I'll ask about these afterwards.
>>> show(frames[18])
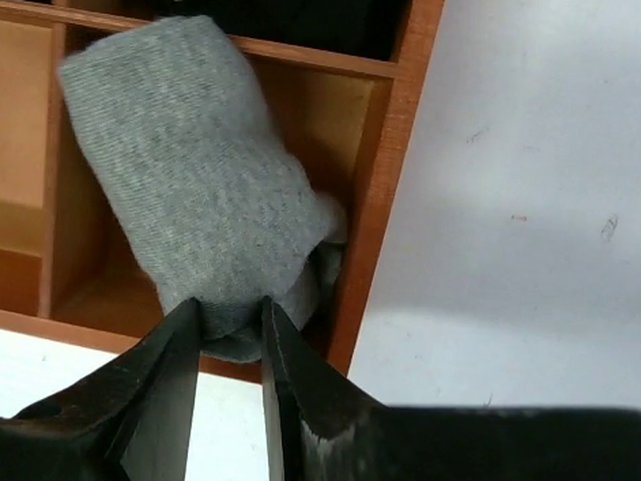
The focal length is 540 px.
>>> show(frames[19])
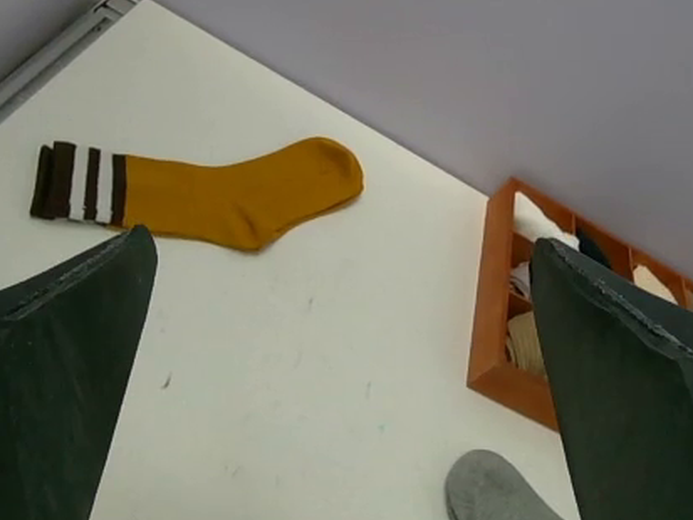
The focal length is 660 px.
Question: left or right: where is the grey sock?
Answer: right

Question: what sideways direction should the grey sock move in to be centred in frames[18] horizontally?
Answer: right

